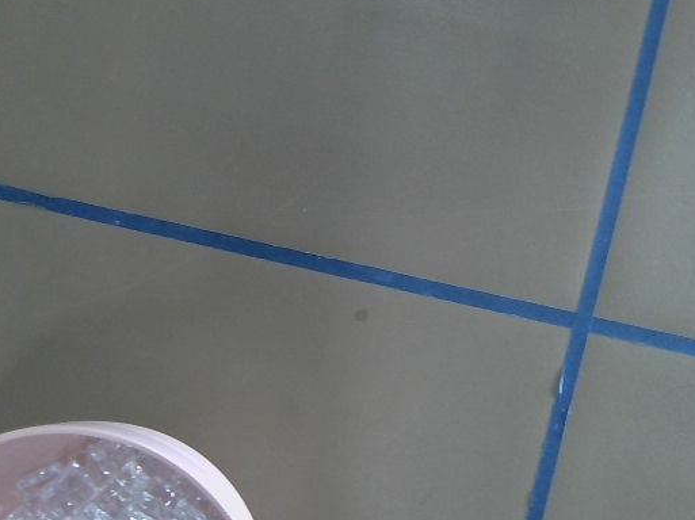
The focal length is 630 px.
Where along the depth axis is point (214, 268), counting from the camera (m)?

0.387 metres.

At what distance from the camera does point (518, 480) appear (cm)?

38.1 centimetres.

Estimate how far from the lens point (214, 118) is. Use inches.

15.2 inches.

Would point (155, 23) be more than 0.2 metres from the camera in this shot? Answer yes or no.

Yes.

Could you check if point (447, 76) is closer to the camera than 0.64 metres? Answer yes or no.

Yes.

